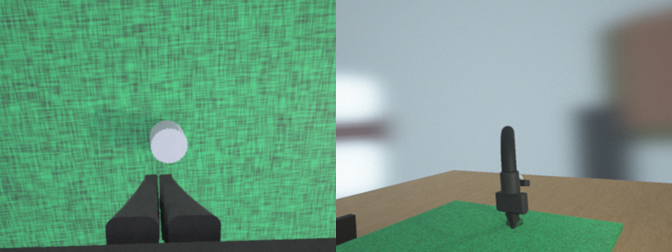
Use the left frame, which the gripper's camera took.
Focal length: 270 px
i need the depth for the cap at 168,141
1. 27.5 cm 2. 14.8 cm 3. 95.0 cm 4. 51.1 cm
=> 1. 27.5 cm
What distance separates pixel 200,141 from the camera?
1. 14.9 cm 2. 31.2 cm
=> 2. 31.2 cm
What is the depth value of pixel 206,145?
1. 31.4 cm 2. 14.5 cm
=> 1. 31.4 cm
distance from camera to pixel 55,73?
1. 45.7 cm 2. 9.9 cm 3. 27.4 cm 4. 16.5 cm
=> 3. 27.4 cm
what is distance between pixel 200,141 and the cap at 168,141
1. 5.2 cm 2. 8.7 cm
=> 1. 5.2 cm
